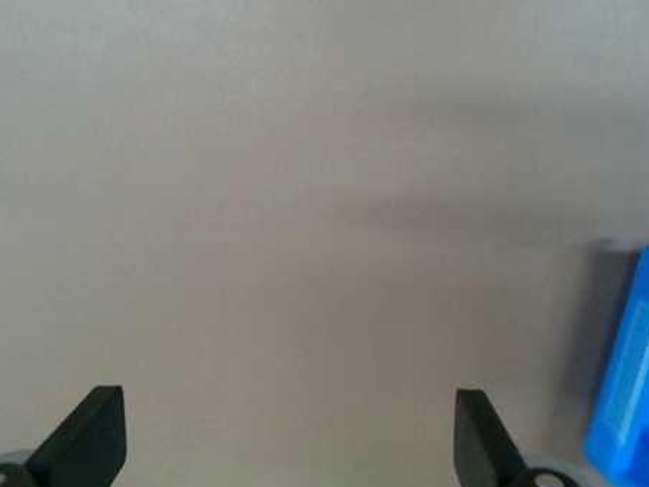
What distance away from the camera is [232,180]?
0.526 metres

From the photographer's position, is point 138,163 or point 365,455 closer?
point 138,163

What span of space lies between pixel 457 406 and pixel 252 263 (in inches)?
16.52

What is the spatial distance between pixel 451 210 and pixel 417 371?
177 mm

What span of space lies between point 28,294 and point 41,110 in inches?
7.30

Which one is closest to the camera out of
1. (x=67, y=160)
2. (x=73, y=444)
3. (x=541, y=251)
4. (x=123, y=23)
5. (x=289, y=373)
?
(x=73, y=444)

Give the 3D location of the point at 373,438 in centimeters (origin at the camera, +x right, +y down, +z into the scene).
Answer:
(5.3, 21.2, 62.4)

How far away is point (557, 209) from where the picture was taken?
0.543 m

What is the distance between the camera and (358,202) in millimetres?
536

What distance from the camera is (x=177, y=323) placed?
0.573 meters

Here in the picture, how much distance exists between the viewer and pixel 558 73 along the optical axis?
501mm

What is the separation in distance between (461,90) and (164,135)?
27.5 centimetres

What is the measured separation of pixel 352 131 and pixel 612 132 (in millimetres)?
244

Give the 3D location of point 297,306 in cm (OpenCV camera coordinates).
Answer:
(-2.7, 6.3, 57.0)

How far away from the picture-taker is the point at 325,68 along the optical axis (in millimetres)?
495

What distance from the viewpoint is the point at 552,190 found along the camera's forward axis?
0.537 m

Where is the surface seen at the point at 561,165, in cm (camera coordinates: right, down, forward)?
(22.5, -7.4, 52.9)

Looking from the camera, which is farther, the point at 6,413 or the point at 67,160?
the point at 6,413

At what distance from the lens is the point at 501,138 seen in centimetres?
51.9

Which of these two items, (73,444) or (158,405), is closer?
(73,444)

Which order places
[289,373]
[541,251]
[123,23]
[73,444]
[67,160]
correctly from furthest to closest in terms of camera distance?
[289,373], [541,251], [67,160], [123,23], [73,444]

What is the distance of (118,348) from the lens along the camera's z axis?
0.581 metres

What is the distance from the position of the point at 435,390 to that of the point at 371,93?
31.9 cm
